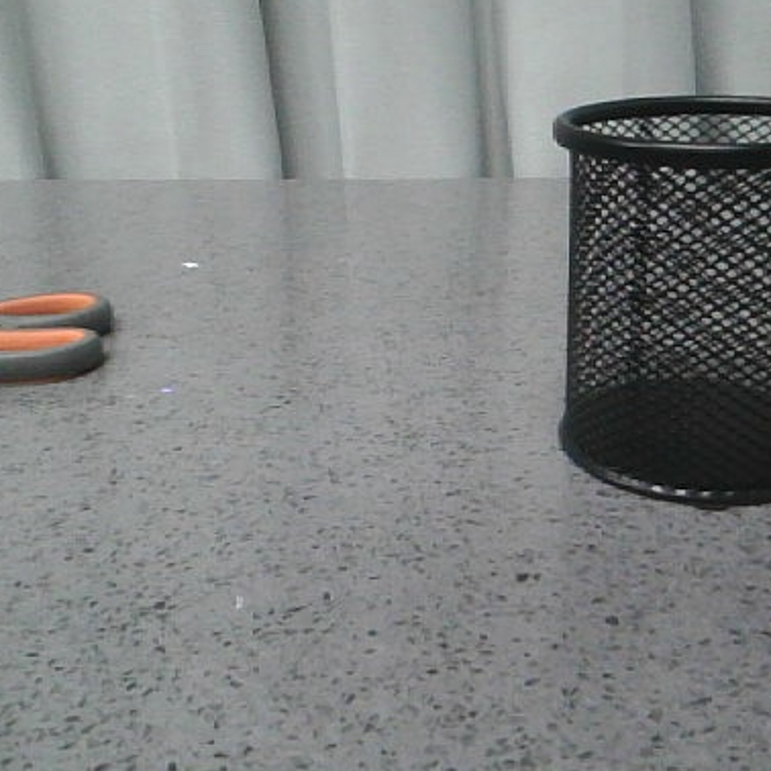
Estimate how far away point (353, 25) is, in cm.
63.4
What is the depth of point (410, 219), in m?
0.69
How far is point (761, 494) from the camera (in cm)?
27.0
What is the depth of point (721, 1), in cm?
68.1
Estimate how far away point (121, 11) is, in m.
0.68
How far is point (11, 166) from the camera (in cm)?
66.9
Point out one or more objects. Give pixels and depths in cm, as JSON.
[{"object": "black mesh pen cup", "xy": [714, 286], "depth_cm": 24.9}]
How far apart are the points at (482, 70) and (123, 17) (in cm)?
24.5
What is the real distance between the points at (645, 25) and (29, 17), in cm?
40.7
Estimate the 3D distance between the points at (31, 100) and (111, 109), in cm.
5.1
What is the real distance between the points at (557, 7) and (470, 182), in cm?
12.4
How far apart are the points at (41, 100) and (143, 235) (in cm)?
11.0
